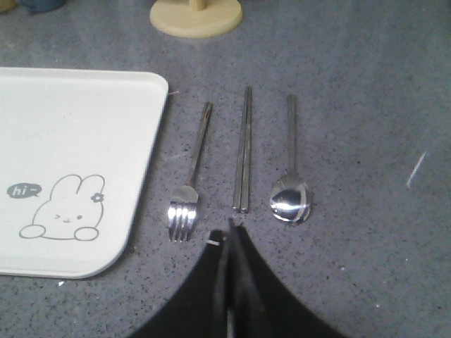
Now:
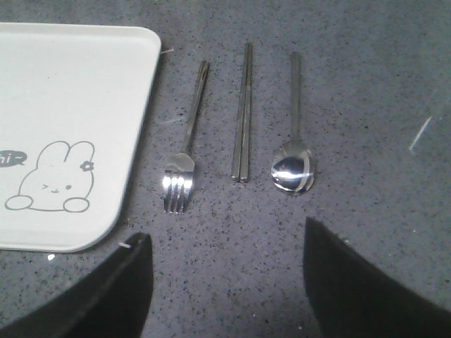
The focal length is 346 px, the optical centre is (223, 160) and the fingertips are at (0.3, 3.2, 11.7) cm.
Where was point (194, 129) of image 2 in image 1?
[198, 164]
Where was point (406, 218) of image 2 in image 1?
[398, 247]
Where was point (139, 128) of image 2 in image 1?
[146, 163]
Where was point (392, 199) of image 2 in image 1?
[384, 229]
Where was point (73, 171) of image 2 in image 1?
[84, 202]
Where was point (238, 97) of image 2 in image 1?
[239, 135]
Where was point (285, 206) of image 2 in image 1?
[284, 235]
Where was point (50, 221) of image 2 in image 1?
[61, 249]
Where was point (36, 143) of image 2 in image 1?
[51, 176]
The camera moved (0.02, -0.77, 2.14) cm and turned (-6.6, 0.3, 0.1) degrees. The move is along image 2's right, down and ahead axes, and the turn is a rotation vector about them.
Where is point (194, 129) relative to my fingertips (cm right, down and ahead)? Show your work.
Same point in image 1: (198, 164)
Lens distortion: small
Corrected for the turn = (198, 164) rotated by (6.6, -0.3, -0.1) degrees = (196, 124)
Parallax in y = 124 - 129 = -5 px, too small to triangulate
Estimated depth: about 32.6 cm
Right of the camera = (x - centre x) * depth / focal length = (194 - 223) * 32.6 / 346 = -2.7 cm
Down from the camera = (y - centre y) * depth / focal length = (129 - 160) * 32.6 / 346 = -2.9 cm
From the fingertips = (right, down, depth) - fingertips = (-2.7, -2.9, 32.6) - (0.3, 3.2, 11.7) = (-3.0, -6.1, 20.9) cm
Would closing now pinch that exact spot? no
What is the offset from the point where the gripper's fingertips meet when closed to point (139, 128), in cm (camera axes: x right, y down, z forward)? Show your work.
Same point in image 1: (146, 163)
Lens distortion: small
Corrected for the turn = (146, 163) rotated by (6.6, -0.3, -0.1) degrees = (144, 123)
Parallax in x = 144 - 139 = 5 px, too small to triangulate
Estimated depth: about 31.0 cm
Right of the camera = (x - centre x) * depth / focal length = (139 - 223) * 31.0 / 346 = -7.5 cm
Down from the camera = (y - centre y) * depth / focal length = (128 - 160) * 31.0 / 346 = -2.9 cm
From the fingertips = (right, down, depth) - fingertips = (-7.5, -2.9, 31.0) - (0.3, 3.2, 11.7) = (-7.8, -6.1, 19.3) cm
Would closing now pinch that exact spot? no
